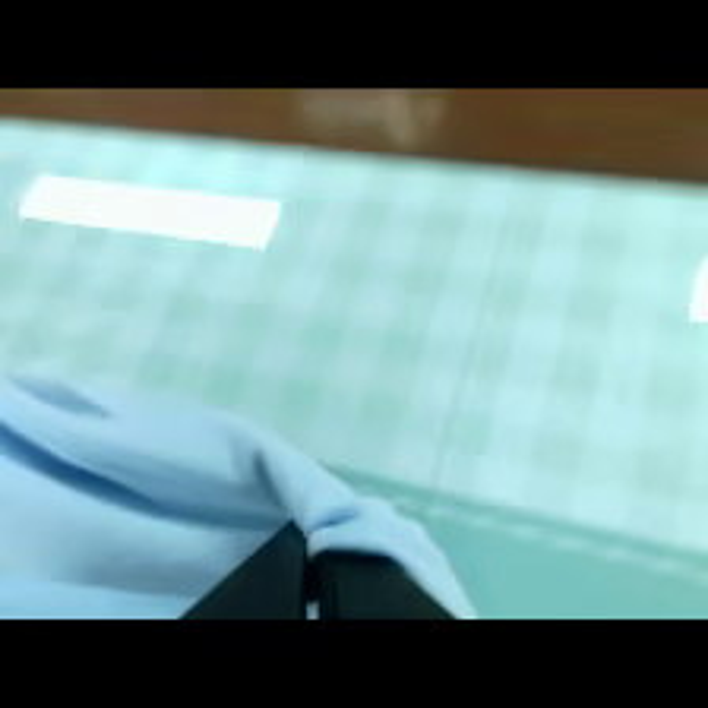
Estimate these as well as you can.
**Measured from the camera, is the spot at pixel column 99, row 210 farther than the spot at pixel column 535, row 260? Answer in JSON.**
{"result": true}

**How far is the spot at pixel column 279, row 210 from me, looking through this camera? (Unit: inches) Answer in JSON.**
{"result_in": 31.2}

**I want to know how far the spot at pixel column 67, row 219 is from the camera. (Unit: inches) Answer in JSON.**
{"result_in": 33.3}

